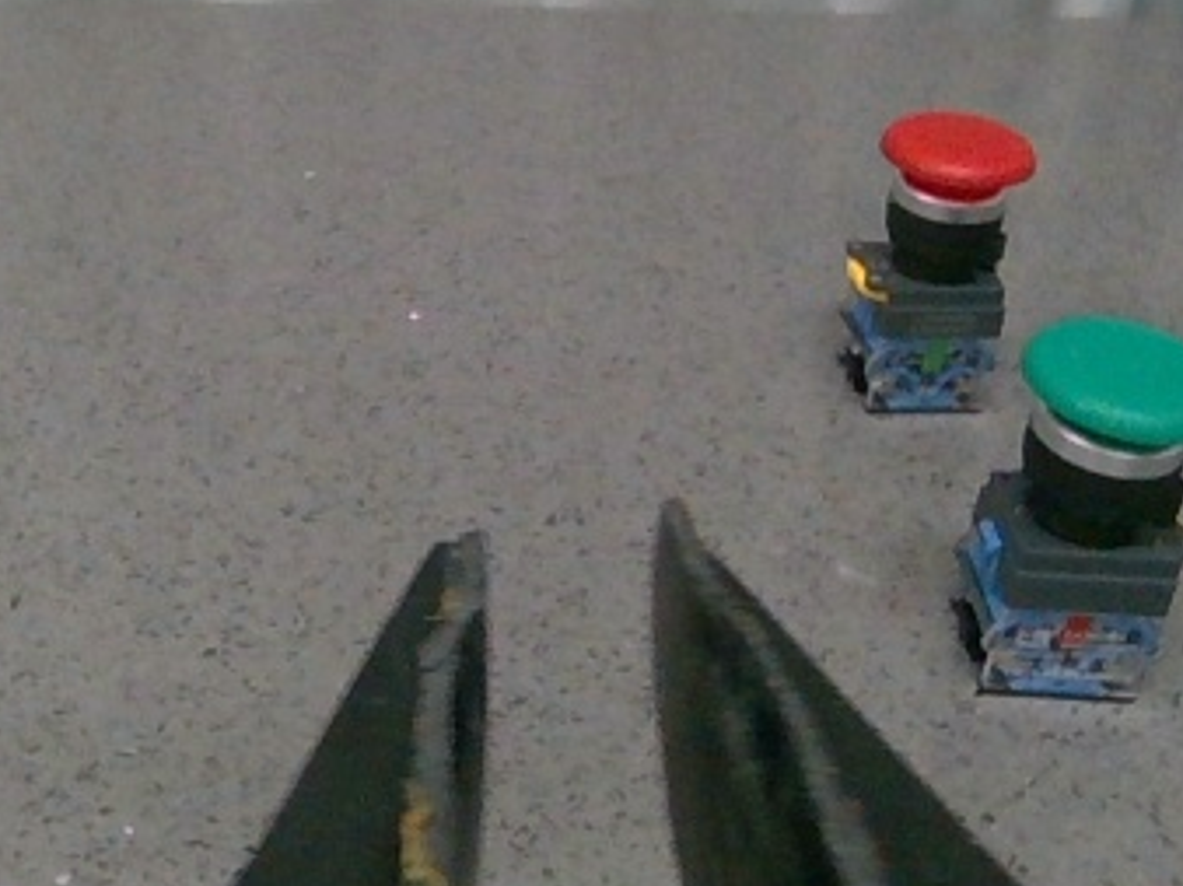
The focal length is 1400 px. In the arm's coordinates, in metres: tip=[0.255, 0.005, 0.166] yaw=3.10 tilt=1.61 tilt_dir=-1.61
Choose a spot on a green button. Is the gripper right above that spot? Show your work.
Green button: pixel (1128, 383)
Going straight down, the gripper lands: below the image
Error right in the image ≈ 0.128 m
Error up in the image ≈ 0.144 m
Image right, in the arm's axes = (cos(yaw), sin(yaw)) = (cos(3.10), sin(3.10)) = (-0.999, 0.042)
Image up, in the arm's axes = (-sin(yaw), cos(yaw)) = (-0.042, -0.999)
Move = error right × image right + error up × image up = 0.128 × (-0.999, 0.042) + 0.144 × (-0.042, -0.999) = (-0.134, -0.138) m
New position = tip + move = (0.255, 0.005) + (-0.134, -0.138) = (0.121, -0.133) m
Distance to move = √((-0.134)² + (-0.138)²) = 0.192 m
Lined up (within 0.02 m)? 0.192 ≥ 0.02, so no
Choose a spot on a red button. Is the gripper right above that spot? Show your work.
Red button: pixel (957, 155)
Going straight down, the gripper lands: below the image
Error right in the image ≈ 0.129 m
Error up in the image ≈ 0.244 m
Image right, in the arm's axes = (cos(yaw), sin(yaw)) = (cos(3.10), sin(3.10)) = (-0.999, 0.042)
Image up, in the arm's axes = (-sin(yaw), cos(yaw)) = (-0.042, -0.999)
Move = error right × image right + error up × image up = 0.129 × (-0.999, 0.042) + 0.244 × (-0.042, -0.999) = (-0.139, -0.238) m
New position = tip + move = (0.255, 0.005) + (-0.139, -0.238) = (0.116, -0.233) m
Distance to move = √((-0.139)² + (-0.238)²) = 0.276 m
Lined up (within 0.02 m)? 0.276 ≥ 0.02, so no
